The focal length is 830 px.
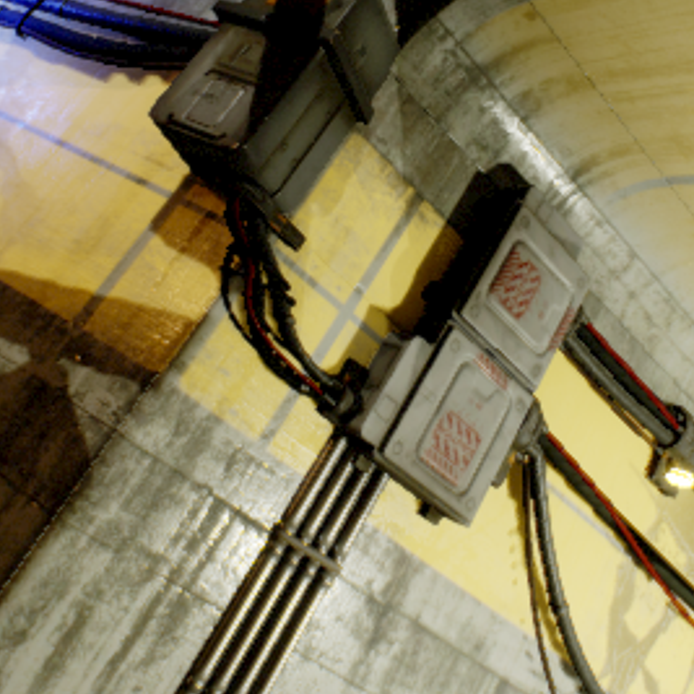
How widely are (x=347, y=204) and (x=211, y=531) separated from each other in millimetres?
1182

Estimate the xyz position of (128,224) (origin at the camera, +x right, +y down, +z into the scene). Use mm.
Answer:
(-774, -459, 3024)

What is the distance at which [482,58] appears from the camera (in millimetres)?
3108

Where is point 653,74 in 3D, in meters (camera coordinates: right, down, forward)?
(1.12, -1.00, 2.83)

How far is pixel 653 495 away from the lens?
4.20 metres

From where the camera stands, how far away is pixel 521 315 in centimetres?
330

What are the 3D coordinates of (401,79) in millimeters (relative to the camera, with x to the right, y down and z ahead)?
(209, -1035, 3056)

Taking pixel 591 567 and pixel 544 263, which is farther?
pixel 591 567

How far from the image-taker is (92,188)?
313 centimetres

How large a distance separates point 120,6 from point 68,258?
1242mm

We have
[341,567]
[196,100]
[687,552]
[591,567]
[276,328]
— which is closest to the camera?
[196,100]

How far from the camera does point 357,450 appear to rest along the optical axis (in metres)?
3.13

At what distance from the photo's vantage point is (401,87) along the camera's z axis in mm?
3075

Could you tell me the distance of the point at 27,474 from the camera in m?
2.75

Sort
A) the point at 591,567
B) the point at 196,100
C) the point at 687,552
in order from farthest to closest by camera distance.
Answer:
the point at 687,552 > the point at 591,567 > the point at 196,100

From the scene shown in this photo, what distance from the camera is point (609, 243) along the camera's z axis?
372 centimetres

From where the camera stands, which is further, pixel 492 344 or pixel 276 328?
pixel 492 344

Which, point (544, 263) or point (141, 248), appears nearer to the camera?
point (141, 248)

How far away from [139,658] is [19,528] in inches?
22.0

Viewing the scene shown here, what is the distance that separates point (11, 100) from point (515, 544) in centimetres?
280

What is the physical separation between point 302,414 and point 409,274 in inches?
26.0

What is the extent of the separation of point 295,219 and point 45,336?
91 cm

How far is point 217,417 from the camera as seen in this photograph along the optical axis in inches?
113
